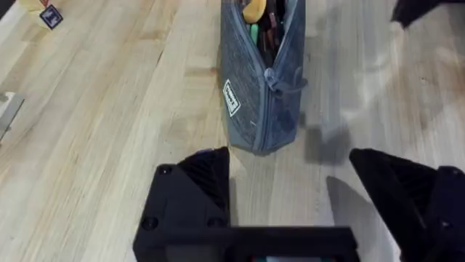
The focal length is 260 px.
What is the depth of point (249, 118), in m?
0.262
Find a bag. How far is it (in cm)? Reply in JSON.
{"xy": [262, 89], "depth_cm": 23.9}
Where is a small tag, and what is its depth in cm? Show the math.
Position in the image: (233, 102)
Edge pixels: (226, 80), (235, 112)
Span in the image = sqrt((235 - 226)**2 + (112 - 80)**2) = 33 px
Physical span ~ 3.7 cm
Distance from the camera = focal length * physical span / span in the image = 260 * 3.7 / 33 = 29.2 cm
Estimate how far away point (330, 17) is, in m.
0.387
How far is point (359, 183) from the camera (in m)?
0.276
